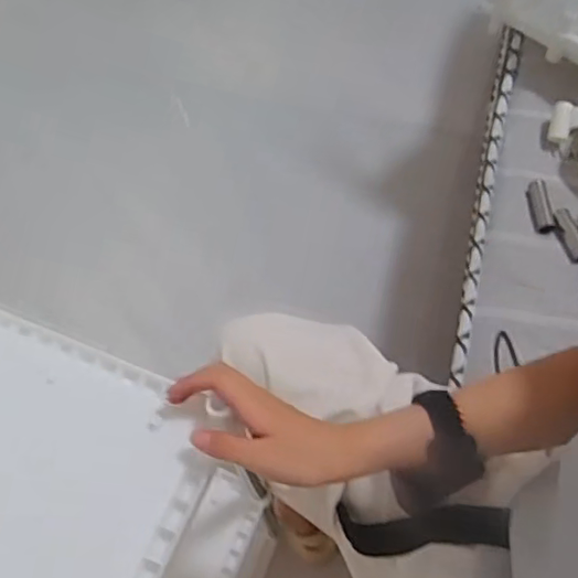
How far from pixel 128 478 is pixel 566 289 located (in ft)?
1.87

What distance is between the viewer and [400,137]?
5.116 feet

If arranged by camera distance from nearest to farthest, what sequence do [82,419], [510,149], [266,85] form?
[82,419]
[510,149]
[266,85]

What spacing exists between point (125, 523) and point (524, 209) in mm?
640

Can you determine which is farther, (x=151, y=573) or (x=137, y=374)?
(x=137, y=374)

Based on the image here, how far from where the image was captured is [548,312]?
2.534ft

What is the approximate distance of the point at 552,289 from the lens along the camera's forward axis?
79.2cm

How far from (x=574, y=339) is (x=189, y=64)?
112.0cm

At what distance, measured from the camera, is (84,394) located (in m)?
0.62

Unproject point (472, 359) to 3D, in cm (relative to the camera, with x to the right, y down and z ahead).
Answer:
(21.9, 8.3, 75.0)

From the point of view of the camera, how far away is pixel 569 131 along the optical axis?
0.91 meters

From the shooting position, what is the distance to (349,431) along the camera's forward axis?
43.8 centimetres

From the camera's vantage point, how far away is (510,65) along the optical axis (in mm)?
1008

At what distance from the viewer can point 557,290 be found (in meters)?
0.79

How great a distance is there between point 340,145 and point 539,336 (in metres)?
0.94

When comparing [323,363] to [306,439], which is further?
[323,363]

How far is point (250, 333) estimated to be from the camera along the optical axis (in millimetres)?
705

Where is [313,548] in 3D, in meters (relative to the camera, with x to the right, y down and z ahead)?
(0.038, 0.400, 0.968)

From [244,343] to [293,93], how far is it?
3.296 ft

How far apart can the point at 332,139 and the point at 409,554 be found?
118.6cm

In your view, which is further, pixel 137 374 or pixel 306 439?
pixel 137 374

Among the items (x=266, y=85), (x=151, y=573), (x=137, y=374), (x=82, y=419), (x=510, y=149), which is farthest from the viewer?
(x=266, y=85)

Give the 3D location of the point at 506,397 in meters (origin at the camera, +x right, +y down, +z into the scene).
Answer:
(0.155, 0.077, 0.447)
